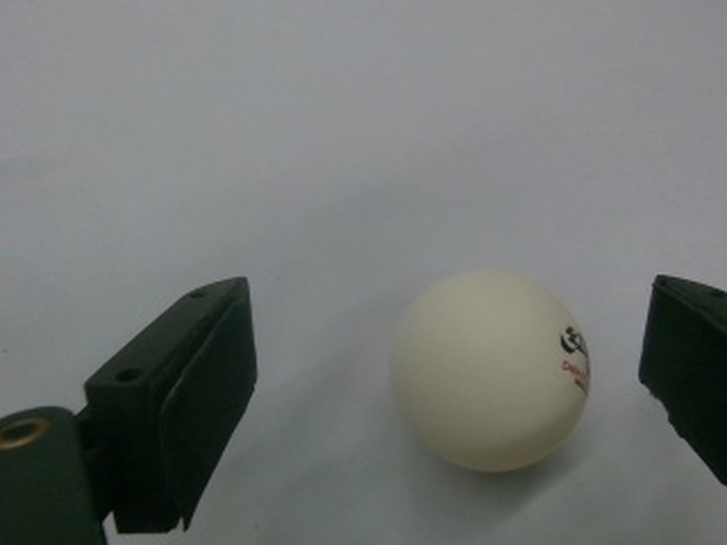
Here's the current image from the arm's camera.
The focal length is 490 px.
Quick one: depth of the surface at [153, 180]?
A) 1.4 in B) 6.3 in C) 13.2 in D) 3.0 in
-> B) 6.3 in
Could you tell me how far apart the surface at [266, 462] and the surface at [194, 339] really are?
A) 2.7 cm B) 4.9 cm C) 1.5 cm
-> B) 4.9 cm
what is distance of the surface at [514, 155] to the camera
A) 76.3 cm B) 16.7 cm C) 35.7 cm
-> B) 16.7 cm
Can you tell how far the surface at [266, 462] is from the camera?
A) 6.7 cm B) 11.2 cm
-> B) 11.2 cm
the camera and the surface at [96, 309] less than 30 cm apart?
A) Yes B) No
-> A) Yes
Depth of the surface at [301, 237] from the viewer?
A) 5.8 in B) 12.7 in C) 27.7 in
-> A) 5.8 in
